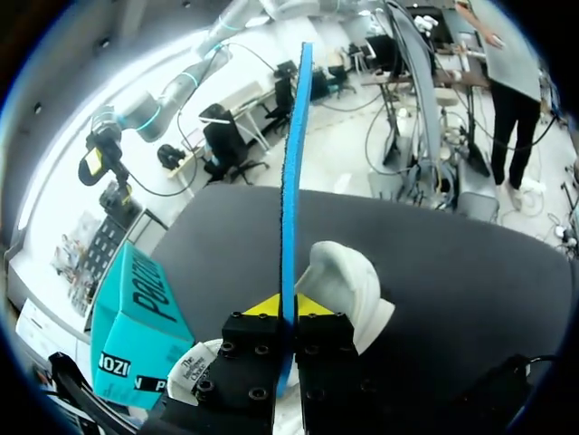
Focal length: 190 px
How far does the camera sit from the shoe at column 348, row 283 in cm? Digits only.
13
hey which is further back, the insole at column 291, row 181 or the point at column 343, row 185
point at column 343, row 185
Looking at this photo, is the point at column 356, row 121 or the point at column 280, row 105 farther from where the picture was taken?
point at column 280, row 105
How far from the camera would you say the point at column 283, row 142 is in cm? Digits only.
277
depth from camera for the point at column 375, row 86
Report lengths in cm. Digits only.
299
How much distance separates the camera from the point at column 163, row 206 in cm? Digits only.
249
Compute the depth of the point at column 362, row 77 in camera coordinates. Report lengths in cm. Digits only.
382
